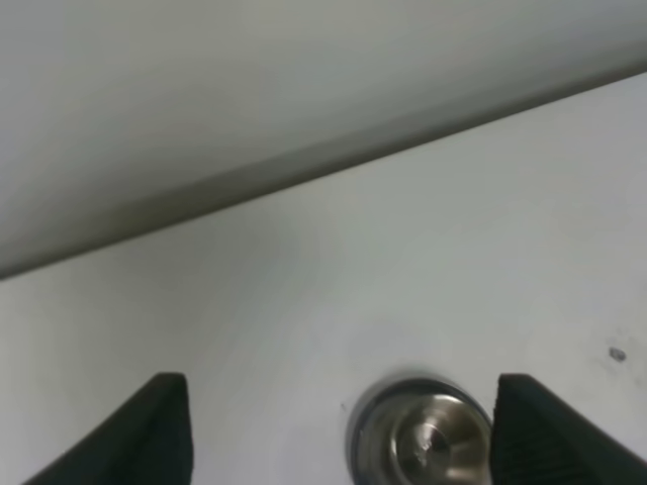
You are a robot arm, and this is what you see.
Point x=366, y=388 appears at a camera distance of 394 mm.
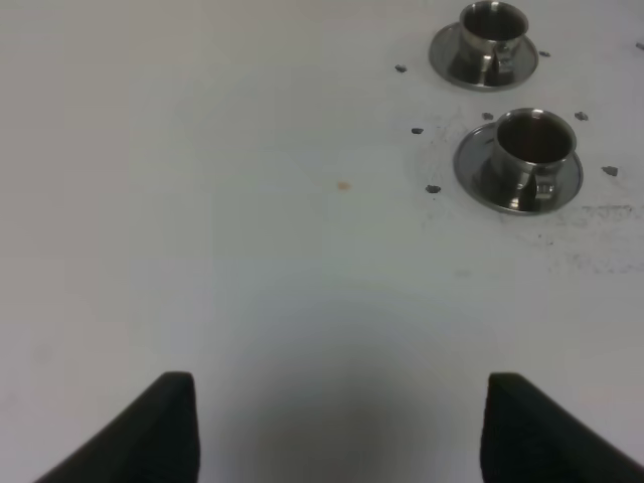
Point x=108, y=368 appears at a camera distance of 385 mm.
